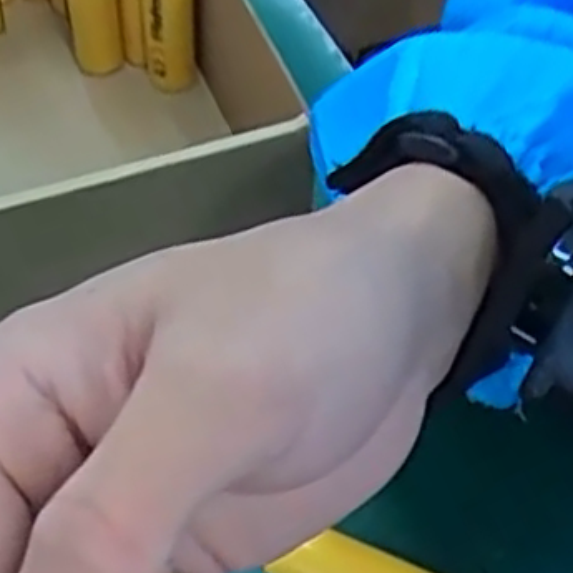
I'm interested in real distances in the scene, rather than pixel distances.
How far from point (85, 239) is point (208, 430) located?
205mm

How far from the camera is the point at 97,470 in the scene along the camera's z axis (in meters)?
0.14

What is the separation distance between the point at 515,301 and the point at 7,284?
0.601 ft

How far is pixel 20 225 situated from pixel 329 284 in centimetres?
18.3

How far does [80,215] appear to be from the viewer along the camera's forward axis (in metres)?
0.33

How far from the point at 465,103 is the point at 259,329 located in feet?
0.43

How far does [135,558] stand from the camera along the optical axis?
13.7 centimetres

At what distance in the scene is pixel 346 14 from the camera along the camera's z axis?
31.18 inches

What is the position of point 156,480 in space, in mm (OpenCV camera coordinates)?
(-18, 28, 140)

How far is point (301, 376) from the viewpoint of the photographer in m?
0.15

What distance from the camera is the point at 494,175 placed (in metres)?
0.22

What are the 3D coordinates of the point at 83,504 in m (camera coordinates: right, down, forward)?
(-0.029, 0.031, 0.139)

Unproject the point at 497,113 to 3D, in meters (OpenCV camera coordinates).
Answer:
(0.051, -0.041, 0.257)

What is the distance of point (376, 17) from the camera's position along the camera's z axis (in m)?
0.83

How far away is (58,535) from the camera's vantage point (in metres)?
0.14

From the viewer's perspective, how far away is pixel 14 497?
6.17 inches
